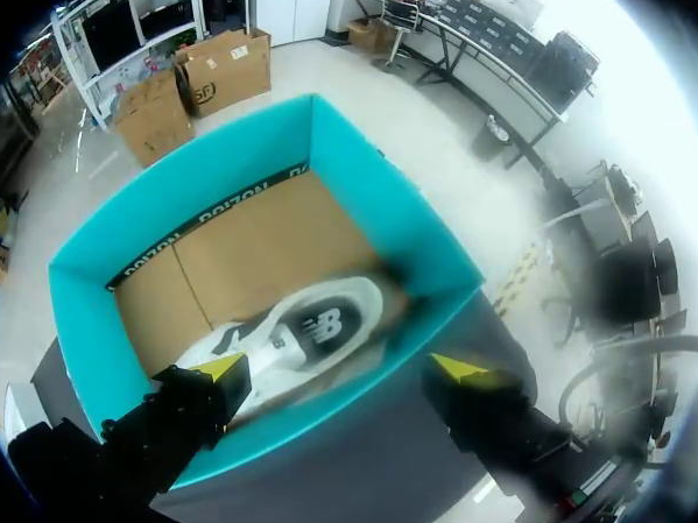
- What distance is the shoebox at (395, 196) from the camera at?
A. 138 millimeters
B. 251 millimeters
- B
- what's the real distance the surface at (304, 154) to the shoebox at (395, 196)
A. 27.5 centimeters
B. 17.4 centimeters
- B
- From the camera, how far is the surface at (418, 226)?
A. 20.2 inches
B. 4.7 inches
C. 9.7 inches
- C
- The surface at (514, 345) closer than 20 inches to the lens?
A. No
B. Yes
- B
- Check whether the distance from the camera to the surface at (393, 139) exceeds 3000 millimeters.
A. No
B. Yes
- A
